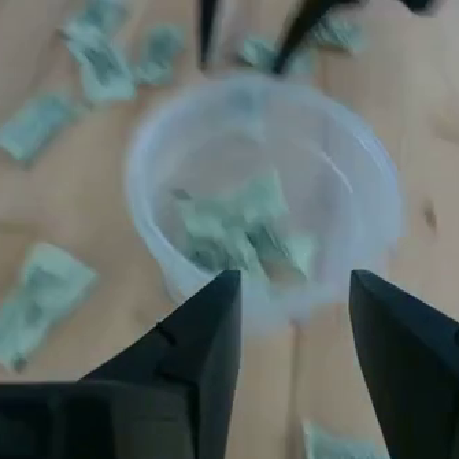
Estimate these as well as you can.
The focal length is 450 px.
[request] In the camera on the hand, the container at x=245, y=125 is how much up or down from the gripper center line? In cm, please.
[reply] 2.3 cm up.
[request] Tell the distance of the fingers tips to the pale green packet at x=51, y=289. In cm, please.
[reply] 15.6 cm.
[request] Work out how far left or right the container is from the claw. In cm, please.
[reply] 1.9 cm to the left.
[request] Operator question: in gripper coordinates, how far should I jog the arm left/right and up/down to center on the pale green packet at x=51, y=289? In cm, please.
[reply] 11.3 cm to the left; 5.2 cm down.
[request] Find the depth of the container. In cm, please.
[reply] 20.6 cm.
